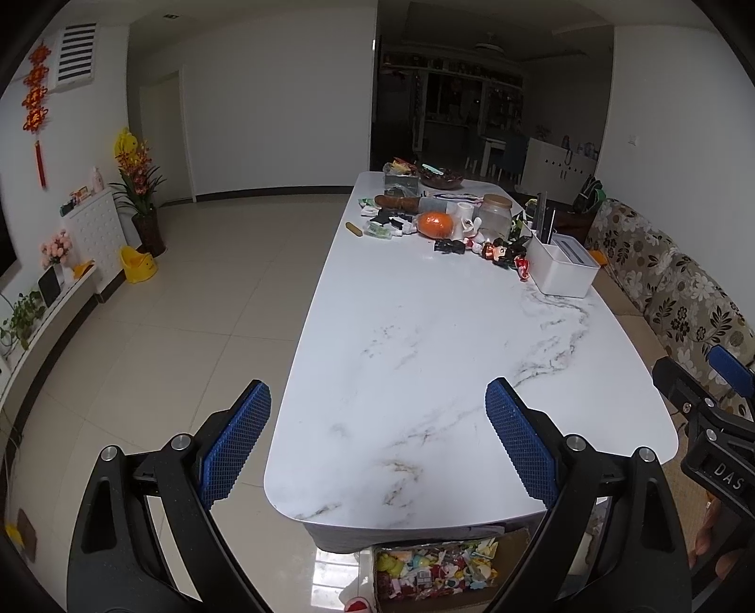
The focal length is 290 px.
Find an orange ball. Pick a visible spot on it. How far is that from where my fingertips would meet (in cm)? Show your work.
Where the fingertips would meet: pixel (379, 382), depth ≈ 13.1 cm
Orange ball: pixel (435, 224), depth ≈ 80.5 cm
Ahead = object depth - fingertip depth = 80.5 - 13.1 = 67.4 cm
Right of the fingertips ≈ 16.2 cm
Down from the fingertips ≈ -27.0 cm
Total distance = sqrt(ahead^2 + right^2 + down^2) = sqrt(67.4^2 + 16.2^2 + (-27.0)^2) = 74.4 cm
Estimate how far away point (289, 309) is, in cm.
165.0
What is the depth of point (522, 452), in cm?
8.4
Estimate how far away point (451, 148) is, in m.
5.53
